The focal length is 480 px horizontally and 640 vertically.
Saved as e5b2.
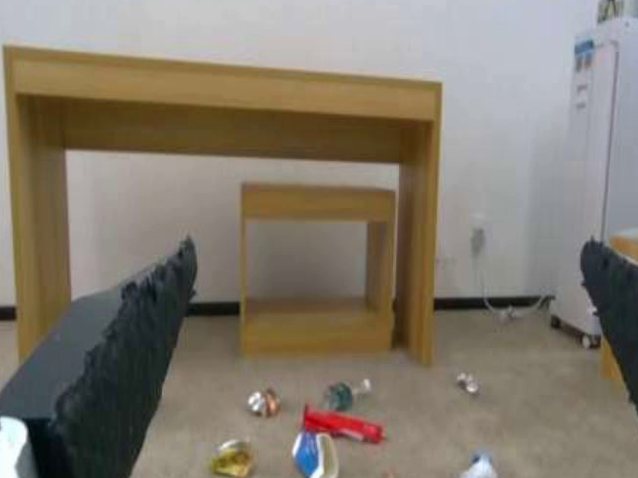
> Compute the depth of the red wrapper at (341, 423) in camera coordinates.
4.0 ft
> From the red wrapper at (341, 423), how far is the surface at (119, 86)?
3.3 ft
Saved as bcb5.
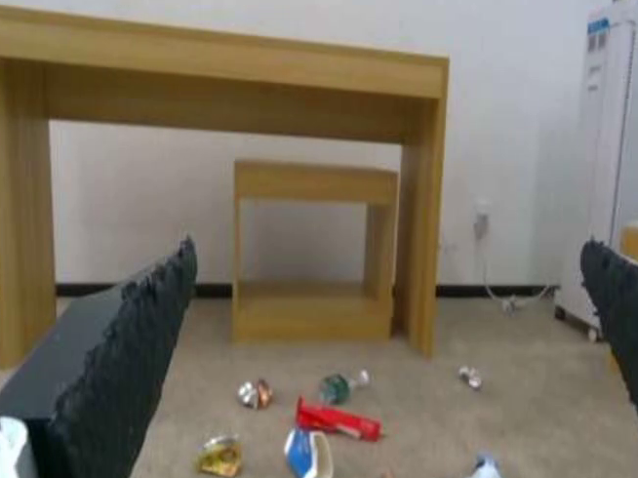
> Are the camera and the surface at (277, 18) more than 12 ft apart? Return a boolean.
false
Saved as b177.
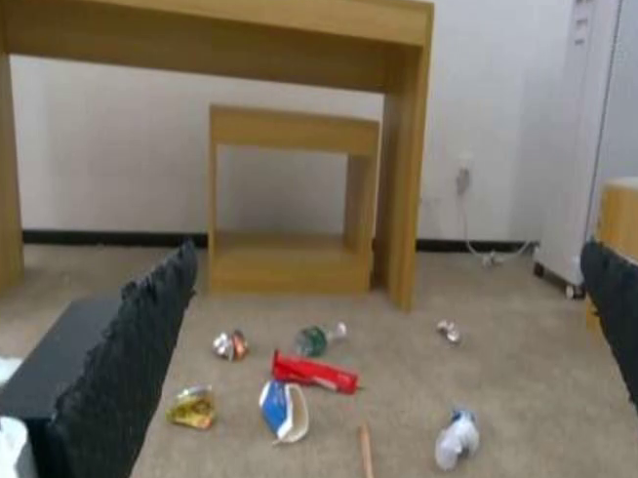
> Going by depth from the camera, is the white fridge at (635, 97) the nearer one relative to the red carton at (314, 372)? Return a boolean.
false
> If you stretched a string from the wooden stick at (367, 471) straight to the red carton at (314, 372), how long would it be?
1.0 ft
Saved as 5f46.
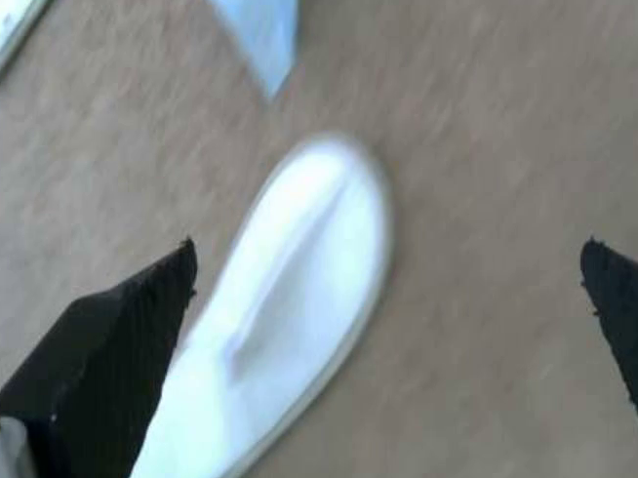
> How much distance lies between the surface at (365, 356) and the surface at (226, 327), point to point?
0.3 ft
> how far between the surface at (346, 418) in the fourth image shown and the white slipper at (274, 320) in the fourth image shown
0.2 ft
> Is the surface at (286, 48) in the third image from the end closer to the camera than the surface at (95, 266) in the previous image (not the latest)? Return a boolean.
true
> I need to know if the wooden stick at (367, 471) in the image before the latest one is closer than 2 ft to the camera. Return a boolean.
false
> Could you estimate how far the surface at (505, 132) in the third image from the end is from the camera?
7.2 ft
